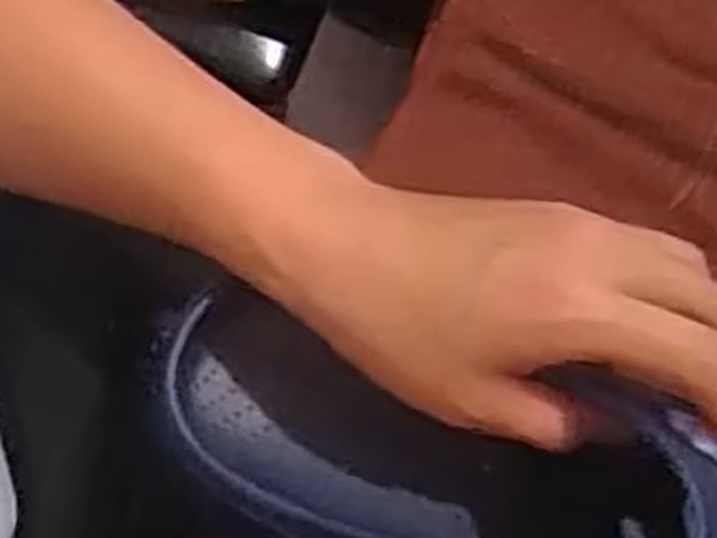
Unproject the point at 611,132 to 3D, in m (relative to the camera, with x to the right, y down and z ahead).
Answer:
(0.098, -0.053, 0.458)

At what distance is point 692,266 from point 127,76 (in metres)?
0.185

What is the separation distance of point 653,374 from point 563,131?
145 millimetres

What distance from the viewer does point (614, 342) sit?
0.333m

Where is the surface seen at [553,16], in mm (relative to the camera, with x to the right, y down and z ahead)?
(77, -99, 462)

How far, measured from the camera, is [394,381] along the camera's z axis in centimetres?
35.9

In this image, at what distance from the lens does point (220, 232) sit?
365 mm

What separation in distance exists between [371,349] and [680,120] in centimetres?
18.4

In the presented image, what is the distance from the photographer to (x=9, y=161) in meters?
0.376

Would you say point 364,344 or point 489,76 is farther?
point 489,76

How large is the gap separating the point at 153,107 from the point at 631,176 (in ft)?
0.640

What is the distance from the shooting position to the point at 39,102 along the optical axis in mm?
365

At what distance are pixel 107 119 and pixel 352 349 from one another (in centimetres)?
10.6

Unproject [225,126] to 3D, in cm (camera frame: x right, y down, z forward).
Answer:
(-4.2, -4.6, 36.8)

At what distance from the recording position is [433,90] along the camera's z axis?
18.09 inches

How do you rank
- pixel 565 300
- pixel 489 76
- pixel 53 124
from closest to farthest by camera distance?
pixel 565 300
pixel 53 124
pixel 489 76

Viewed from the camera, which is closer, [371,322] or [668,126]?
[371,322]

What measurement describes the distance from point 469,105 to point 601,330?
5.74 inches

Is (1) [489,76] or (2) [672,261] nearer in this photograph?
(2) [672,261]

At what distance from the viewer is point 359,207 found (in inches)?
14.15

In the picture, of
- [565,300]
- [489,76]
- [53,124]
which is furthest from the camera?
[489,76]

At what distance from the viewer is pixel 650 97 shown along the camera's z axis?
46.2 cm

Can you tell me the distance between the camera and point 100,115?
365 mm
